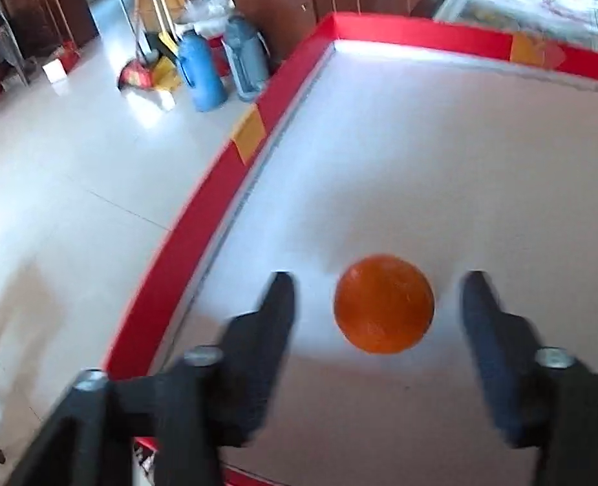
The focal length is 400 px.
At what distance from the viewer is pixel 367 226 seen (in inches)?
6.40

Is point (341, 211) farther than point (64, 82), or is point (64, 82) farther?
point (64, 82)

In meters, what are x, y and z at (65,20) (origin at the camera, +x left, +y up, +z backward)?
(2.003, 1.640, -2.452)

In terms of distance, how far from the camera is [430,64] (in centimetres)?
22.7

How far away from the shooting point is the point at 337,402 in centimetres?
12.6

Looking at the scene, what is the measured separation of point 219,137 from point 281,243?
1.423m

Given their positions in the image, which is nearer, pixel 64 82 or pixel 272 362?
pixel 272 362

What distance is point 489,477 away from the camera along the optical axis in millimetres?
100

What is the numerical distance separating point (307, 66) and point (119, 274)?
1149 mm

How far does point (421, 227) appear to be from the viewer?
0.158 meters

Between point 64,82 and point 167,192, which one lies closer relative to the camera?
point 167,192

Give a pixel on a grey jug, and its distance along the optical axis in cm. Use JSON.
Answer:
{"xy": [247, 57], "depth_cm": 142.9}

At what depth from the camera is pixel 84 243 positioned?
130.9 centimetres

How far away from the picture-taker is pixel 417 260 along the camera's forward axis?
15.0 centimetres

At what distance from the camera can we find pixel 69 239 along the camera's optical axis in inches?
52.77

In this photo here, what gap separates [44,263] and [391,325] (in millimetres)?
1557

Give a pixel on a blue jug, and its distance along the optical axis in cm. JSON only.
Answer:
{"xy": [203, 73], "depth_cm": 146.6}

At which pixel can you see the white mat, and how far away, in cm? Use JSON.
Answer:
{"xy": [446, 176], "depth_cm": 17.1}

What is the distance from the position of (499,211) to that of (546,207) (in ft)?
0.077

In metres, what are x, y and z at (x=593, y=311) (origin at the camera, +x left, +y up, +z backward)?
(-0.109, -0.031, -0.119)
